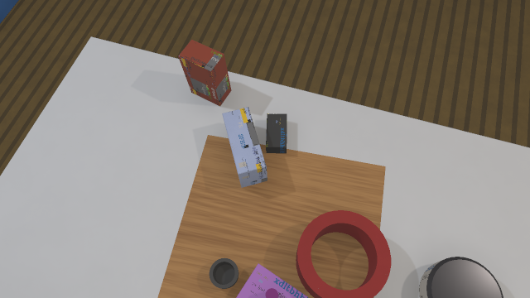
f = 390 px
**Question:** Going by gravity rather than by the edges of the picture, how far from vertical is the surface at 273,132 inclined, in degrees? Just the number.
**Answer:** 90

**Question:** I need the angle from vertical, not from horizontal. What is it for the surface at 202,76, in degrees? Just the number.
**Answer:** 0

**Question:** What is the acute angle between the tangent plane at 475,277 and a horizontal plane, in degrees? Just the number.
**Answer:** 0

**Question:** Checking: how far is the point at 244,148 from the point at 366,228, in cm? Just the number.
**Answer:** 18.0

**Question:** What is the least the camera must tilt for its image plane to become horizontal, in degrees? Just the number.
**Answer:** 25

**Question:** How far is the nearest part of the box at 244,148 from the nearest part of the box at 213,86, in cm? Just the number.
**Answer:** 4.4

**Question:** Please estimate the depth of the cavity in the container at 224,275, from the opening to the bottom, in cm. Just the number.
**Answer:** 1.4

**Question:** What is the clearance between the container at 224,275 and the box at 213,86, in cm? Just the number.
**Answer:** 23.1

